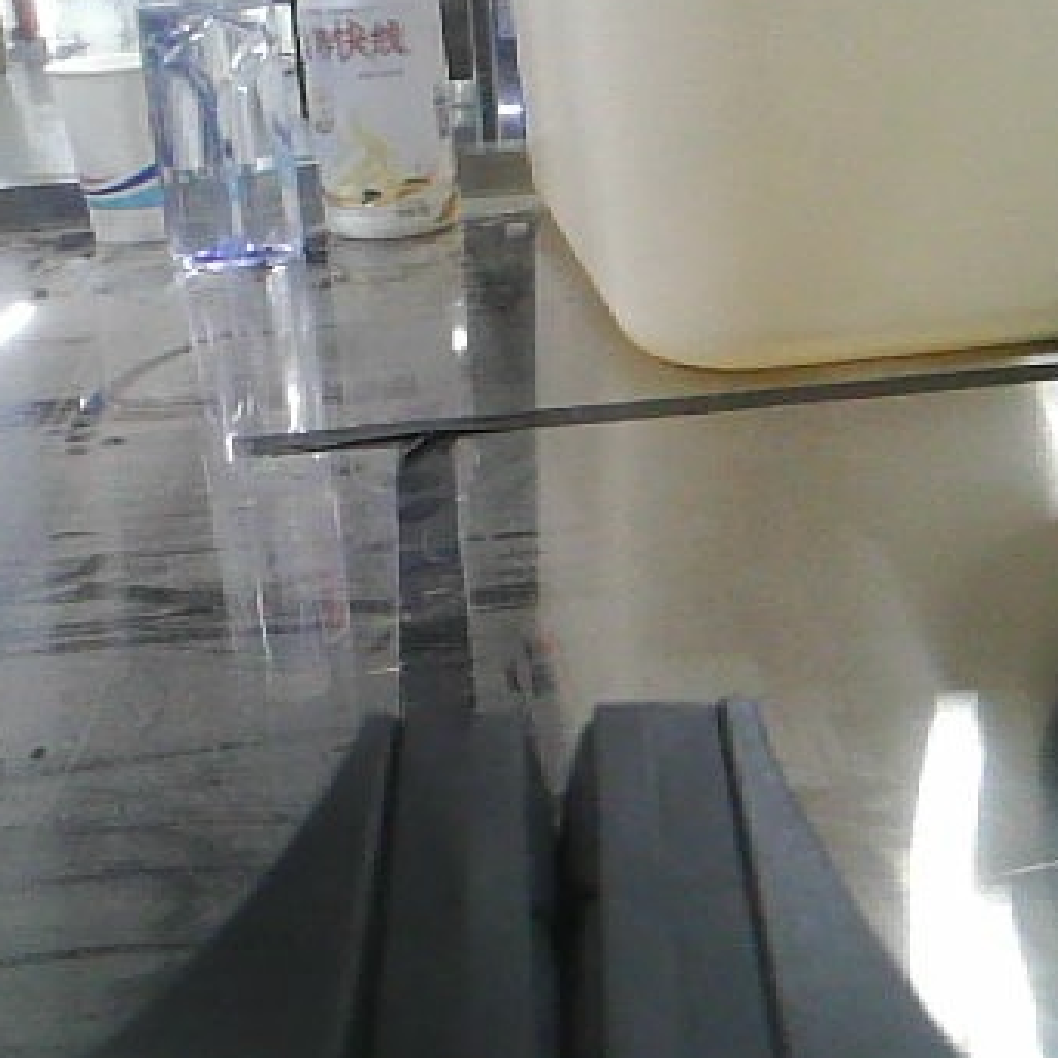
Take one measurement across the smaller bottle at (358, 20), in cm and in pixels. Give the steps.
Real span ≈ 6.2 cm
Opposite edges: (298, 28), (437, 11)
Apparent span = sqrt((437 - 298)^2 + (28 - 11)^2) = 140 px
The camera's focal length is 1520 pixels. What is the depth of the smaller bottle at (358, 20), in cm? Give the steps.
Depth = focal length * real span / apparent span = 1520 * 6.2 / 140 = 67.3 cm
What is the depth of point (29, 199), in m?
0.801
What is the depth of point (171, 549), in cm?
40.8
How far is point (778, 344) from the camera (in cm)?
49.8
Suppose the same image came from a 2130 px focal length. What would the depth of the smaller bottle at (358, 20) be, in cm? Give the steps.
Depth = focal length * real span / apparent span = 2130 * 6.2 / 140 = 94.3 cm
